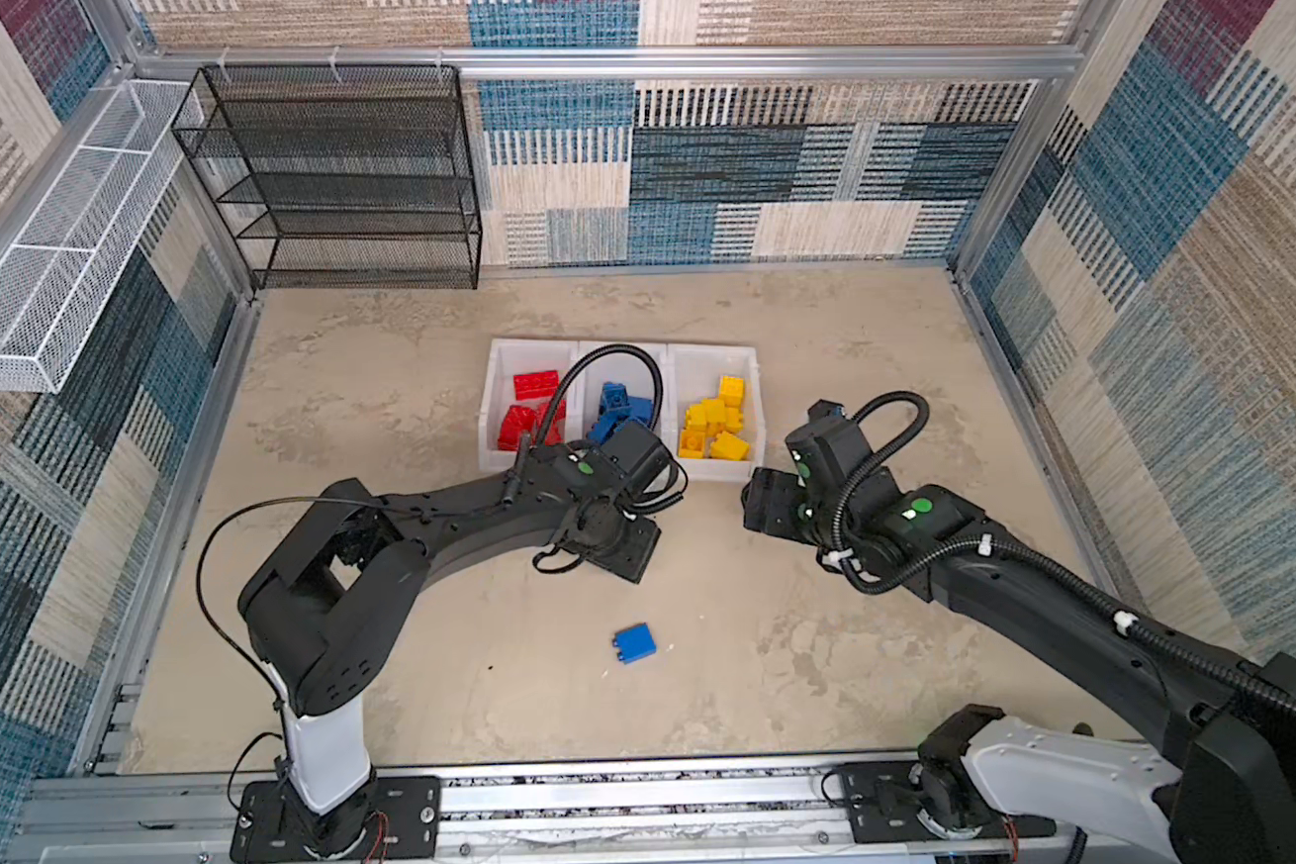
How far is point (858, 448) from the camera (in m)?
0.646
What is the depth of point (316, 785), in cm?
60.0
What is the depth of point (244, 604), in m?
0.503
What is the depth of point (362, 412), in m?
1.065
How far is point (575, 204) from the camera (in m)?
1.173
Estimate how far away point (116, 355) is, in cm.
92.4
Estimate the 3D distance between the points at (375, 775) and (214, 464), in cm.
53.0
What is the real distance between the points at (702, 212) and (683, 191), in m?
0.055
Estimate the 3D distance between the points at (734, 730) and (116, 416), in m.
0.812
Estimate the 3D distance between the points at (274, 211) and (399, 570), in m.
0.833
